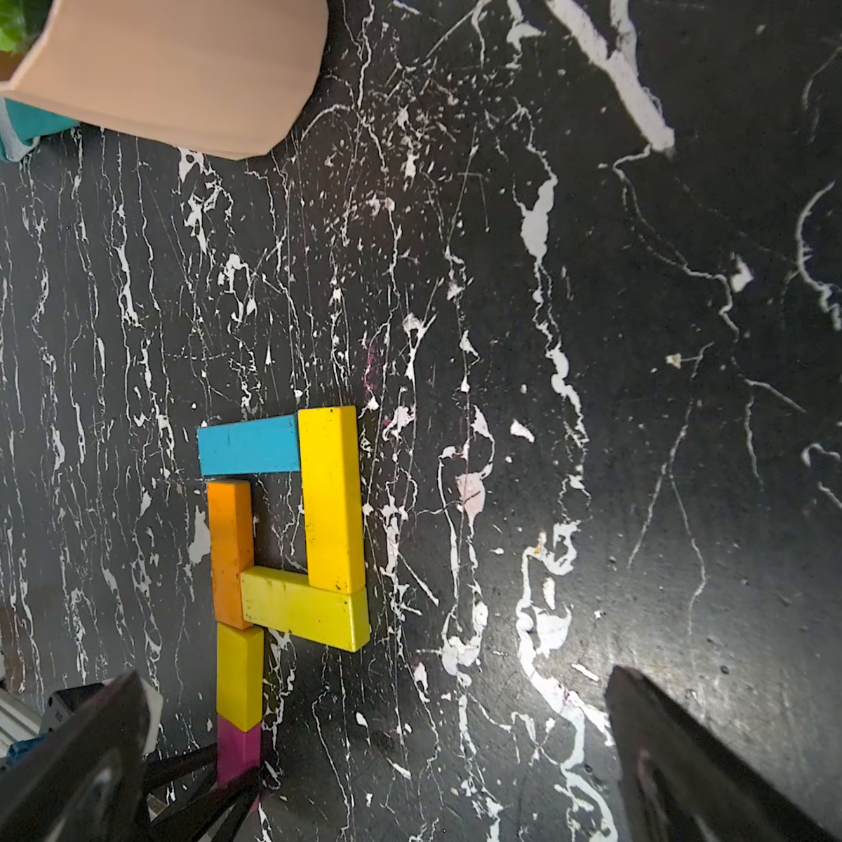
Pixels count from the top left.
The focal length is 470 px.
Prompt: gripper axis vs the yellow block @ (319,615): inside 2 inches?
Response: no

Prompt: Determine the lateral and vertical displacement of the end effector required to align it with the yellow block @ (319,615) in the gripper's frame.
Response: left: 1 inch; down: 4 inches

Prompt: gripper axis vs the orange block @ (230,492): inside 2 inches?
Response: no

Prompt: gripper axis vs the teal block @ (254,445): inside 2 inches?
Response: no

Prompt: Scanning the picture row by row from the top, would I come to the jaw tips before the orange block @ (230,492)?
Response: no

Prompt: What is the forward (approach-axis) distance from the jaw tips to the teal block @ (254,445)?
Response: 7 inches

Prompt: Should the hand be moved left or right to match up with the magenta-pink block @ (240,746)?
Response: left

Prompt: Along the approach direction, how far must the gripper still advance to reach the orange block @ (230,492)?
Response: 7 inches

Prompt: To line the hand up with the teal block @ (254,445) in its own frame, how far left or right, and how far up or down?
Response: left: 3 inches, down: 2 inches

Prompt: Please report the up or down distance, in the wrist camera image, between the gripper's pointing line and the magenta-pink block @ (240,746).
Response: down: 9 inches

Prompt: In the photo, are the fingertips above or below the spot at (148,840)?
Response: above

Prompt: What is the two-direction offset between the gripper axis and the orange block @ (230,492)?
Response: left: 4 inches, down: 3 inches

